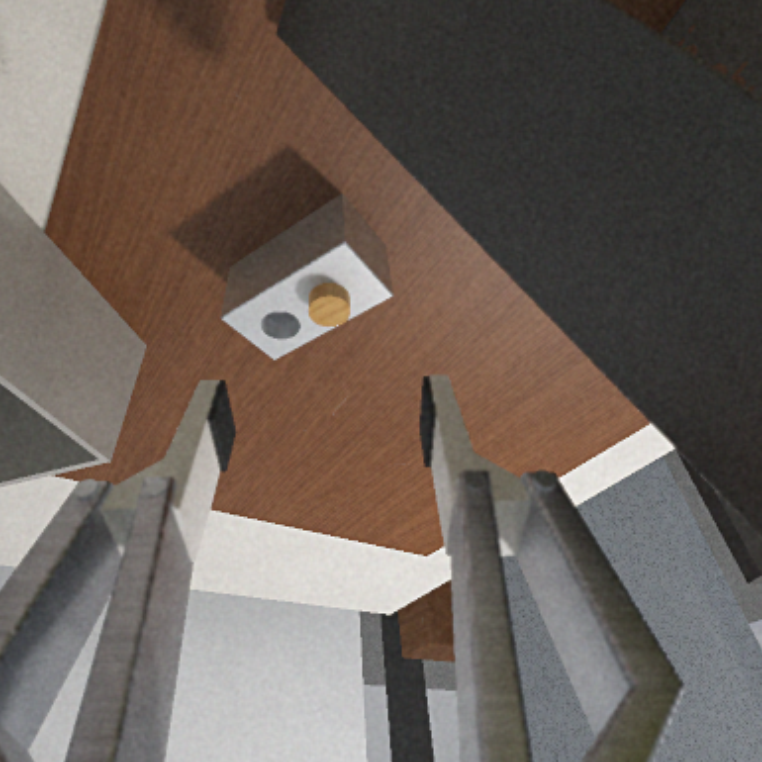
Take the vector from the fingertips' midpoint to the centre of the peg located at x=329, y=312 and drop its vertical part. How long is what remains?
18 millimetres
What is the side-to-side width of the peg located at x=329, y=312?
17 millimetres
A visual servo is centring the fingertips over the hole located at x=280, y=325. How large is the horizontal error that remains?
38 millimetres
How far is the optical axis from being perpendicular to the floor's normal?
39°
